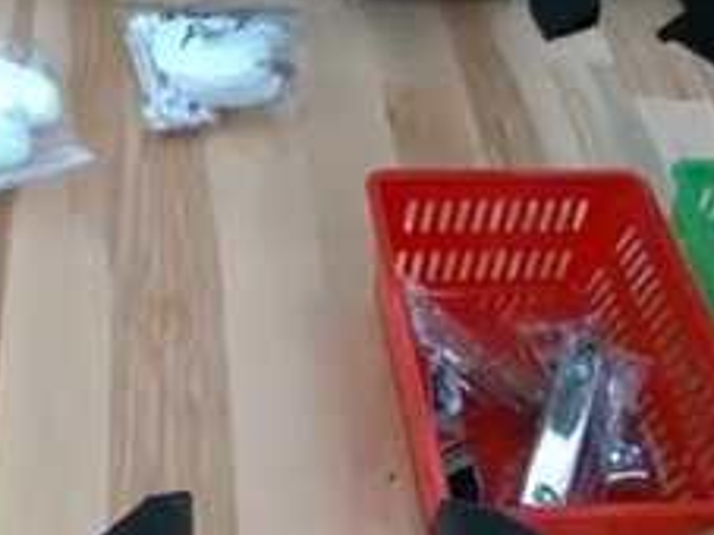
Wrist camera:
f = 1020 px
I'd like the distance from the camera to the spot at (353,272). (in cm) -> 44.4
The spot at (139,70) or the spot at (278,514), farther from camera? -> spot at (139,70)
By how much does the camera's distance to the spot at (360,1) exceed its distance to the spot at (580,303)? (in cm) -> 13.1
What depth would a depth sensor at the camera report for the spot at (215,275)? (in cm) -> 43.0
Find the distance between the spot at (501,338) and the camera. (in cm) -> 42.7
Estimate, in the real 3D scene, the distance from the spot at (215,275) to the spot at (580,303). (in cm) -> 15.4
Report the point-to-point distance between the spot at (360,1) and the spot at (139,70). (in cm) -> 14.3
